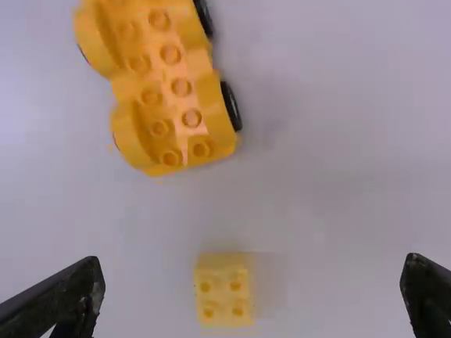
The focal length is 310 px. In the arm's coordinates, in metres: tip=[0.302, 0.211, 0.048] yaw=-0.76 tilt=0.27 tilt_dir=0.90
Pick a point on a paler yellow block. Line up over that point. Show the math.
Paler yellow block: at (223, 275)
Spot straight below the gripper: (257, 195)
Error right in the image ≈ -0.019 m
Error up in the image ≈ -0.038 m
Image right, in the arm's axes = (cos(yaw), sin(yaw)) = (cos(-0.76), sin(-0.76)) = (0.725, -0.689)
Image up, in the arm's axes = (-sin(yaw), cos(yaw)) = (0.689, 0.725)
Move = error right × image right + error up × image up = -0.019 × (0.725, -0.689) + (-0.038) × (0.689, 0.725) = (-0.040, -0.014) m
Goal = tip + move = (0.302, 0.211) + (-0.040, -0.014) = (0.262, 0.197) m
Distance to move = √((-0.040)² + (-0.014)²) = 0.042 m
Lined up before the move (within 0.02 m)? 0.042 ≥ 0.02, so no
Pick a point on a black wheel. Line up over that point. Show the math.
Black wheel: at (230, 101)
Spot straight below the gripper: (257, 195)
Error right in the image ≈ -0.012 m
Error up in the image ≈ 0.053 m
Image right, in the arm's axes = (cos(yaw), sin(yaw)) = (cos(-0.76), sin(-0.76)) = (0.725, -0.689)
Image up, in the arm's axes = (-sin(yaw), cos(yaw)) = (0.689, 0.725)
Move = error right × image right + error up × image up = -0.012 × (0.725, -0.689) + 0.053 × (0.689, 0.725) = (0.028, 0.047) m
Goal = tip + move = (0.302, 0.211) + (0.028, 0.047) = (0.330, 0.258) m
Distance to move = √(0.028² + 0.047²) = 0.055 m
Lined up before the move (within 0.02 m)? 0.055 ≥ 0.02, so no
